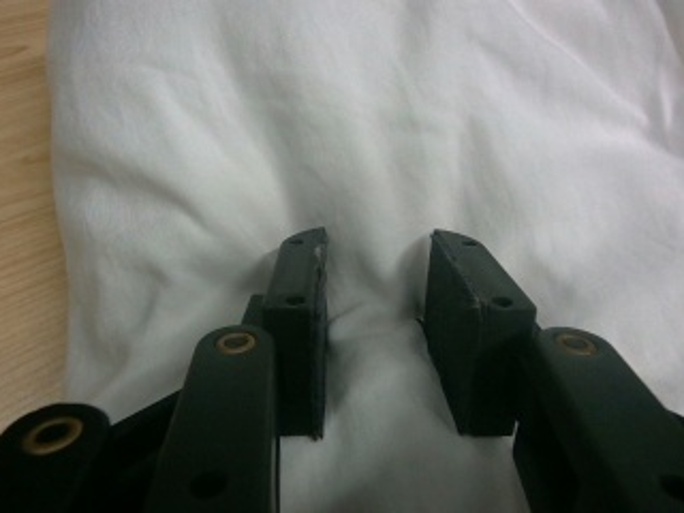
- how far away is the crumpled white cloth at pixel [482, 140] from point [473, 142]
Give it in metres. Digits only.
= 0.004
- Let me know the depth of point [20, 289]. Give it in metres. Digits only.
= 0.132
- How far is point [73, 73] from point [439, 20]? Give it in metres. Digits only.
= 0.113
- Distance from point [392, 445] to point [20, 289]? Give it in metres. Digits only.
= 0.115
